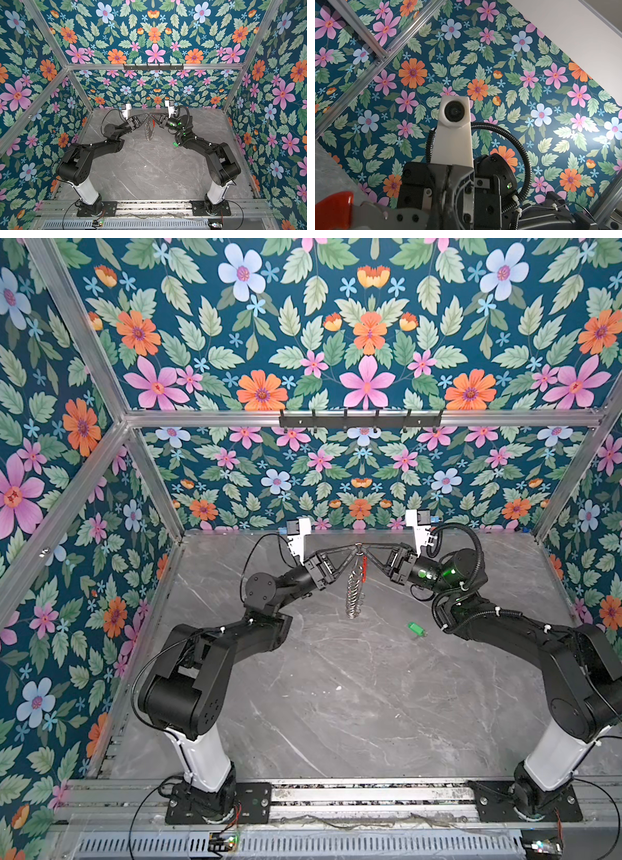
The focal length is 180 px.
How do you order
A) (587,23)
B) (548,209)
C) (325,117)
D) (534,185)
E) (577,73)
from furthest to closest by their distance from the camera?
(587,23)
(577,73)
(534,185)
(325,117)
(548,209)

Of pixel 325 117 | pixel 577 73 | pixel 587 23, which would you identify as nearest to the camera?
pixel 325 117

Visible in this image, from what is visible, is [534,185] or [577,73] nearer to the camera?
[534,185]

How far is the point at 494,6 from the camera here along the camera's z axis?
803 millimetres

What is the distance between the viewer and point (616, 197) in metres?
0.79

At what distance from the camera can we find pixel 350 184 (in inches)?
23.20

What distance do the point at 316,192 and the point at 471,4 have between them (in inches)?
33.32

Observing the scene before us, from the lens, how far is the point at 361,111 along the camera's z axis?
0.69 meters

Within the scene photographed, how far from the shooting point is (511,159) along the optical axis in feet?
2.52

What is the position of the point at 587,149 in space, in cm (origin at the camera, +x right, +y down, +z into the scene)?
(47.5, 13.0, 81.7)

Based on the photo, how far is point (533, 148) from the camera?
78.5cm

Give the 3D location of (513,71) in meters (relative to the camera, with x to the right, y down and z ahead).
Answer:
(0.180, -0.169, 0.792)

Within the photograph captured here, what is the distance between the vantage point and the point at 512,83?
2.584ft

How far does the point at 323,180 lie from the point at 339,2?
468 millimetres

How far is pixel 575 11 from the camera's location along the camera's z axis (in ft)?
2.91

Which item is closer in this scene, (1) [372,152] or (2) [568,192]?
(1) [372,152]

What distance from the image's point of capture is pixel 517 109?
30.85 inches

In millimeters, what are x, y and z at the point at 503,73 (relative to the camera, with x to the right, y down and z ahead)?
(138, -163, 785)

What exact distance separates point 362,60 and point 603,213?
41.74 inches

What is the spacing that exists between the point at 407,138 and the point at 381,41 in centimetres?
36.5

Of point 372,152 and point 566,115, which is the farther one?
point 566,115

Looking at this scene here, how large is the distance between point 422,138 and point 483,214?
1.898 feet

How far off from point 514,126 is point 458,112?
606 millimetres
